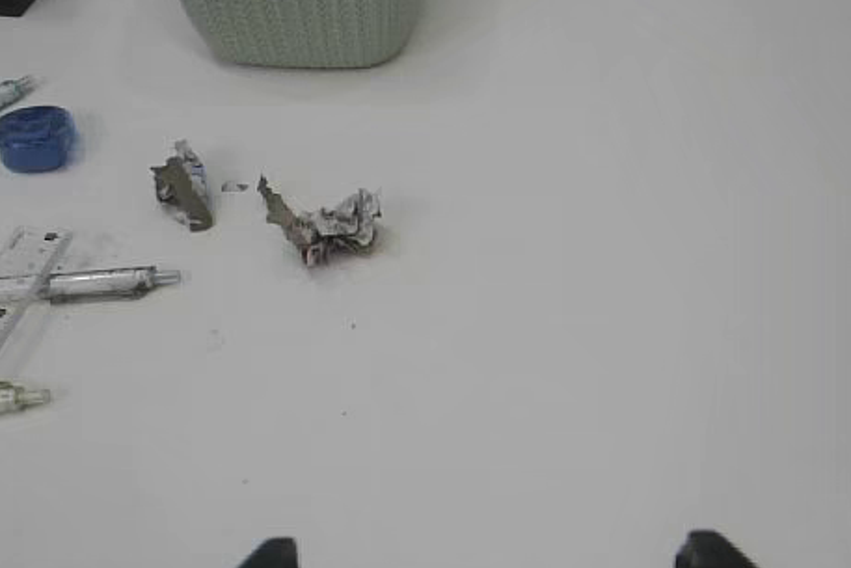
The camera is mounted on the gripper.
Which sideways nudge to the paper scrap at pixel [347, 228] is the risky one with the grey pen at pixel [120, 282] nearby, left or right from the camera's view?
left
Counting sideways only, which of the grey pen at pixel [120, 282] or the paper scrap at pixel [347, 228] sits farther from the right side of the frame?
the grey pen
